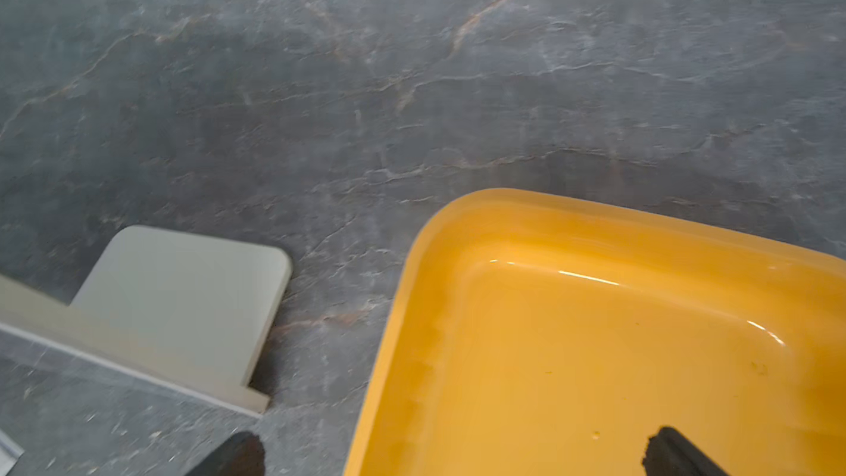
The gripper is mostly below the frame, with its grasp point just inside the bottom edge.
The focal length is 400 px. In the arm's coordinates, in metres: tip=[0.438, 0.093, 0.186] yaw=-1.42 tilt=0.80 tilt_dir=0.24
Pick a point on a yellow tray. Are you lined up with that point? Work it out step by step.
Yellow tray: at (583, 325)
Going straight down, the gripper lands at: (479, 414)
Offset right in the picture: about 0.070 m
Offset up in the picture: about 0.052 m
Picture right, in the arm's axes = (cos(yaw), sin(yaw)) = (cos(-1.42), sin(-1.42)) = (0.150, -0.989)
Picture up, in the arm's axes = (-sin(yaw), cos(yaw)) = (0.989, 0.150)
Move = offset right * picture right + offset up * picture up = 0.070 * (0.150, -0.989) + 0.052 * (0.989, 0.150) = (0.062, -0.061) m
Goal = tip + move = (0.438, 0.093) + (0.062, -0.061) = (0.500, 0.032) m
Length of the move = sqrt(0.062^2 + (-0.061)^2) = 0.087 m
Lined up (within 0.02 m)? 0.087 >= 0.02, so no
